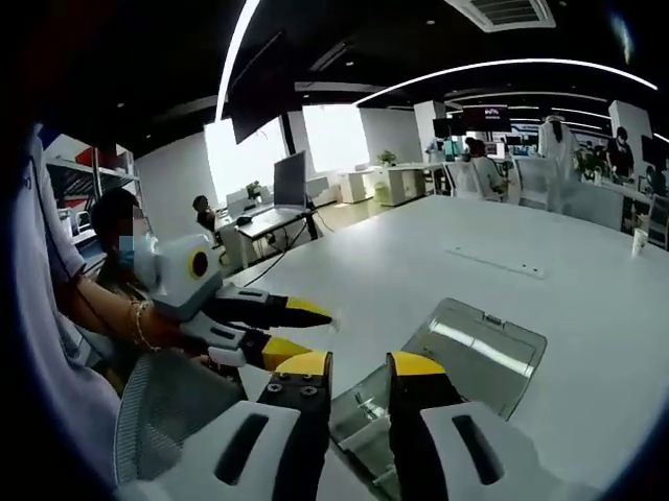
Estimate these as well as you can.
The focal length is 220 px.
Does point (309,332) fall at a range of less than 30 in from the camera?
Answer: Yes.
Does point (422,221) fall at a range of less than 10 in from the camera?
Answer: No.
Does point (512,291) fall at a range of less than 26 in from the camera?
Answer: Yes.
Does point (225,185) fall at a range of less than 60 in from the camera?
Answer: No.
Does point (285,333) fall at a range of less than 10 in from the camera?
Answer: No.
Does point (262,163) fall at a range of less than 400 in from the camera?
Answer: Yes.
